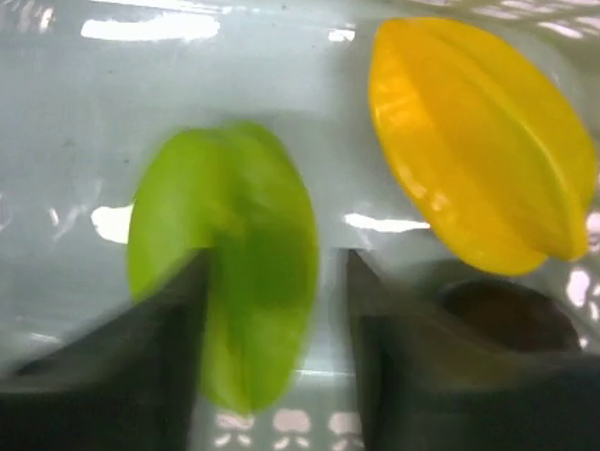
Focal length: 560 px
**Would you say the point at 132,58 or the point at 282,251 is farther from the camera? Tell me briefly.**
Probably the point at 132,58.

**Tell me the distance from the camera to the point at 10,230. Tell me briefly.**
Depth: 21.6 cm.

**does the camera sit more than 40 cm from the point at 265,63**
No.

